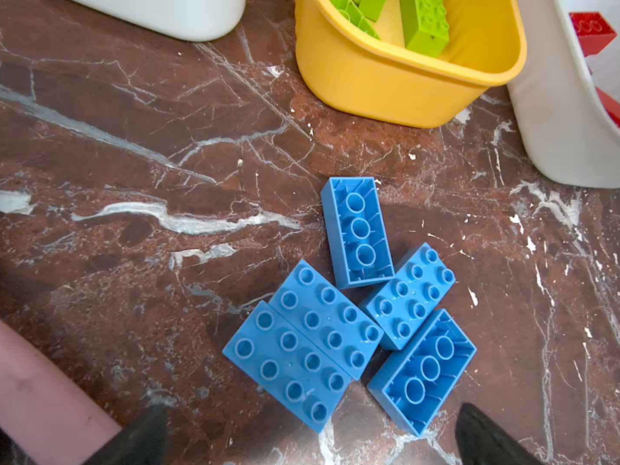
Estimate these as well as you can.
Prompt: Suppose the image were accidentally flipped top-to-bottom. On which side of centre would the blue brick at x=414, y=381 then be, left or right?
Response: right

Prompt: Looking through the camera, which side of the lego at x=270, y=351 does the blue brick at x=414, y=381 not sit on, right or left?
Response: left

